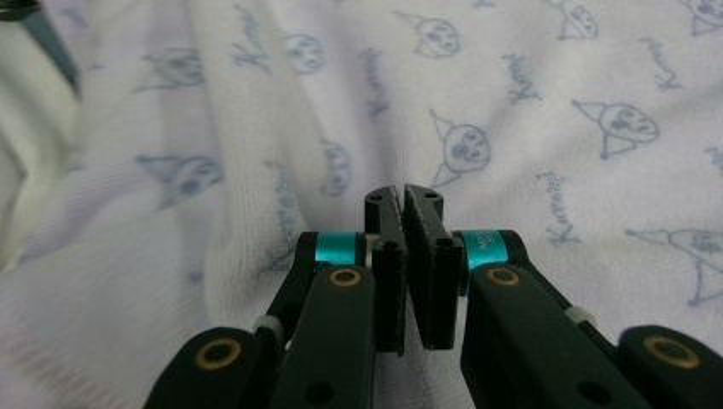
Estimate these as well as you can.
In terms of distance from the camera, does pixel (343, 237) exceed pixel (306, 137)?

no

Let me know whether pixel (638, 111) is farther from the camera than 0.07 m.

yes

Where along the depth axis is pixel (531, 116), counting from the camera?

0.18 m

